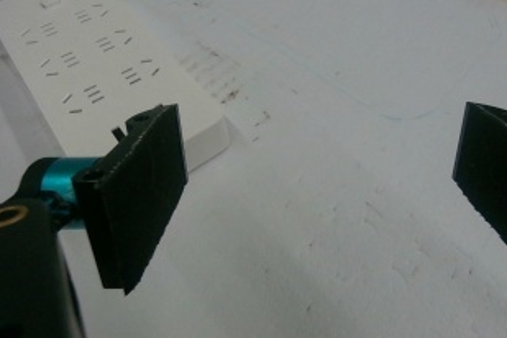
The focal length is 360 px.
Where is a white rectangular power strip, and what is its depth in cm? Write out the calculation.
Pixel: (99, 71)
Edges: (45, 114), (163, 46)
Apparent span = √((163 - 45)² + (114 - 46)²) = 136 px
True span ≈ 8.5 cm
Depth = focal length × true span / apparent span = 360 × 8.5 / 136 = 22.5 cm
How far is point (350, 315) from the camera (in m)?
0.176
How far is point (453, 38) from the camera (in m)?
0.303
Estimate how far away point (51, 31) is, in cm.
25.8
